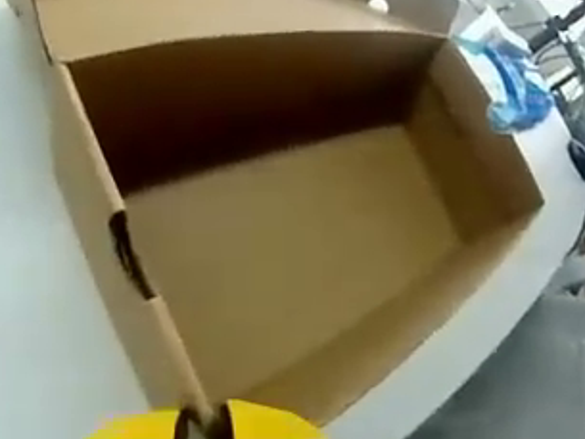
- Please report the distance between the lens and the spot at (551, 169).
- Approx. 56.1cm.
- Along the viewing direction, how far away is the spot at (503, 184)?
- Approx. 29.5cm.
- Could you estimate how far the spot at (52, 217) is from the camera?
- Approx. 18.2cm.
- The spot at (238, 129) is less than 10cm from camera, true? (Y/N)
- N.
- Where along the depth axis is the spot at (480, 328), counting from the camera?
- Approx. 32.4cm.
- What's the camera's distance to the spot at (146, 301)?
- Approx. 10.9cm.
